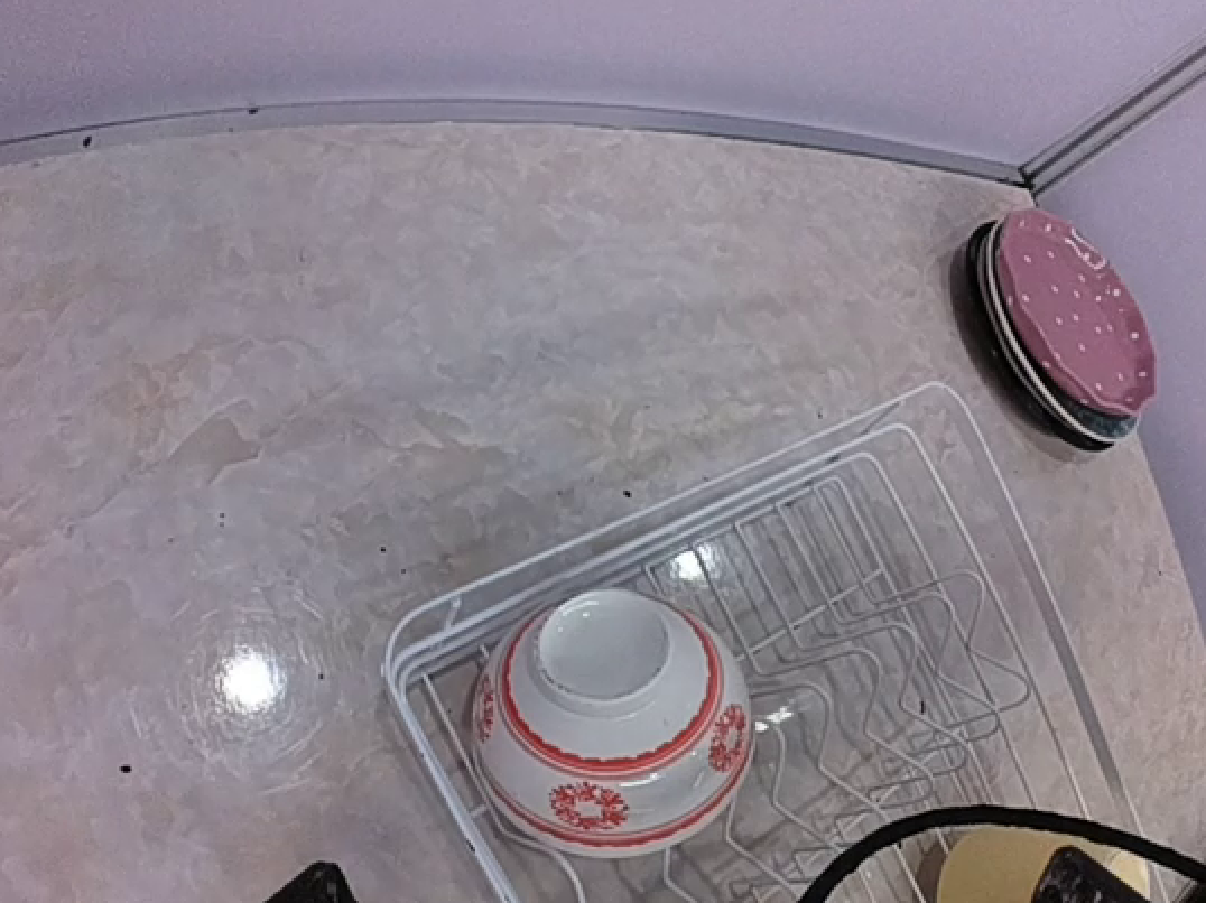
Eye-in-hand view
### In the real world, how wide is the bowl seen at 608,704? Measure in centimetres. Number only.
10.3

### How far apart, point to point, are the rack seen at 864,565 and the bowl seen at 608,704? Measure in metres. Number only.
0.262

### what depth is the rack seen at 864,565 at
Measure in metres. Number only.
0.477

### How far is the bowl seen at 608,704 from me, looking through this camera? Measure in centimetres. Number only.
25.5

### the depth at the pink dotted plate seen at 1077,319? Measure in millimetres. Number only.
590

